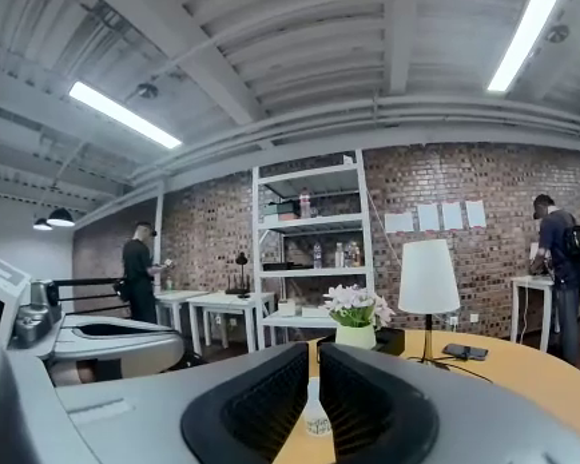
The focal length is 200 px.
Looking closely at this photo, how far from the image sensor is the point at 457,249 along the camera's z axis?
162.9 centimetres

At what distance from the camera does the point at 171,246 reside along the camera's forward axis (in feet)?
9.796

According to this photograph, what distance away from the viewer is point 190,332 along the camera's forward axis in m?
2.635

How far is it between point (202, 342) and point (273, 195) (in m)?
2.179

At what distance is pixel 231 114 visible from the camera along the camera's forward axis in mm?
1945

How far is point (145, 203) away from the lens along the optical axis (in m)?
3.413

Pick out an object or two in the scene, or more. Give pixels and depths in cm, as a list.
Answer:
- cup (316, 416): 26.5 cm

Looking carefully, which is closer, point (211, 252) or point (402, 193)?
point (402, 193)

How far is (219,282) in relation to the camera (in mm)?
2567

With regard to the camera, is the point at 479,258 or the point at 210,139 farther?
the point at 210,139

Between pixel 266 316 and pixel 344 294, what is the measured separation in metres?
1.401

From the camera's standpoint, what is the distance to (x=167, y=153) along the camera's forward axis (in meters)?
2.774

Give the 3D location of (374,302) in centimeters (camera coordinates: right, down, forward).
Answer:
(24.1, 20.3, 52.2)

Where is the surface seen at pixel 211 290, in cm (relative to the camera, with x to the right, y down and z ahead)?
(-106.6, 77.7, 260.4)

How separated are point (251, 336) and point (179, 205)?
2334 millimetres

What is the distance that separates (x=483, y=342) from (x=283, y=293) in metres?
1.900

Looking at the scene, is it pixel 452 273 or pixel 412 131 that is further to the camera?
pixel 412 131

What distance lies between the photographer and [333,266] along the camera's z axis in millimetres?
2069
